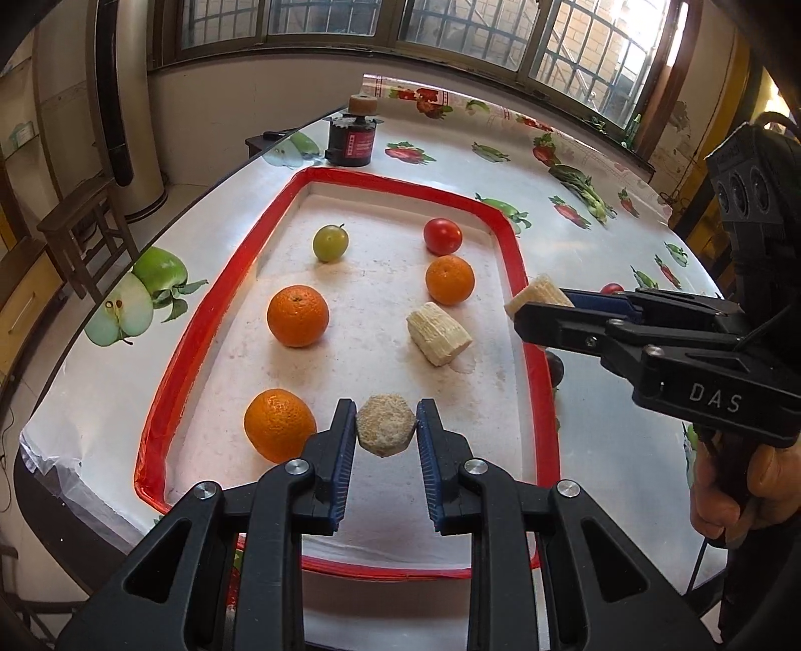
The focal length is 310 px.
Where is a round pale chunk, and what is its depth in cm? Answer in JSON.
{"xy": [386, 424], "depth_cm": 10.9}
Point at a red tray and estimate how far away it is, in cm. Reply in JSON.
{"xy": [542, 401], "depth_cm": 16.4}
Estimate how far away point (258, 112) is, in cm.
118.5
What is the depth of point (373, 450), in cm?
10.8
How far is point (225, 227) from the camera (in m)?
0.228
